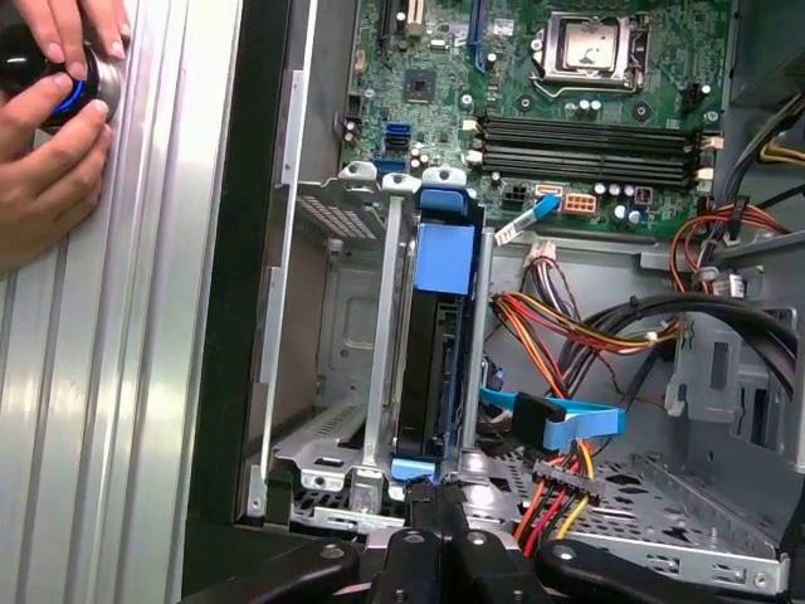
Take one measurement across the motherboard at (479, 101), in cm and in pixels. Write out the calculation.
Actual span: about 24.1 cm
Endpoints: (350, 92), (718, 120)
Span in pixels = sqrt((718 - 350)^2 + (120 - 92)^2) = 369 px
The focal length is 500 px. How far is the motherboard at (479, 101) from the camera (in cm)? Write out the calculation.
Depth = focal length * actual span / span in pixels = 500 * 24.1 / 369 = 32.7 cm
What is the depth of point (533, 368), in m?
0.337
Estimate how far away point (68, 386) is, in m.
0.372
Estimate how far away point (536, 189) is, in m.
0.319
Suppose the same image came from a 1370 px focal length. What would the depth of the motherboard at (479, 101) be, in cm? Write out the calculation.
Depth = focal length * actual span / span in pixels = 1370 * 24.1 / 369 = 89.5 cm
